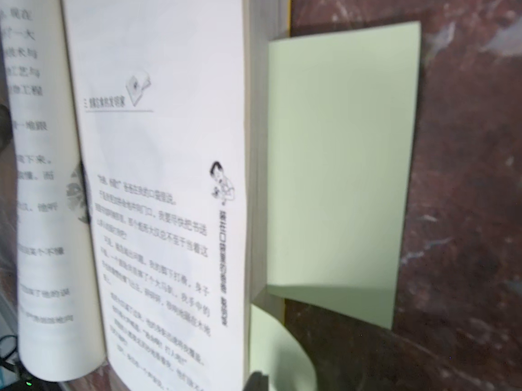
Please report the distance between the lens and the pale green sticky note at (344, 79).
86 mm
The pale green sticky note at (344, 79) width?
45 mm
